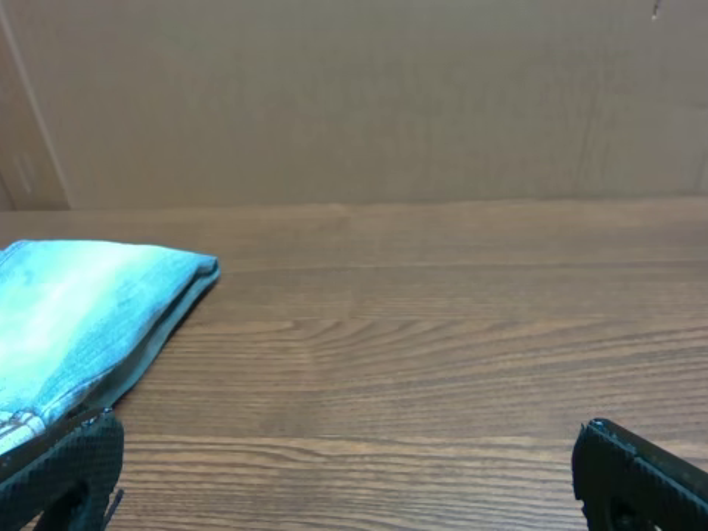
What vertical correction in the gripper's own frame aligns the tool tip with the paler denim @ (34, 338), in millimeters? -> down by 120 mm
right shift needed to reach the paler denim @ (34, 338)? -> no
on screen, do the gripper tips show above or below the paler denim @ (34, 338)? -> below
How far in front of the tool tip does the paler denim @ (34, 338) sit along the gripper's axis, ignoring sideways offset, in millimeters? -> 205 mm
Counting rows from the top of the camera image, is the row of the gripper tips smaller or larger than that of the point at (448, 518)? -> smaller
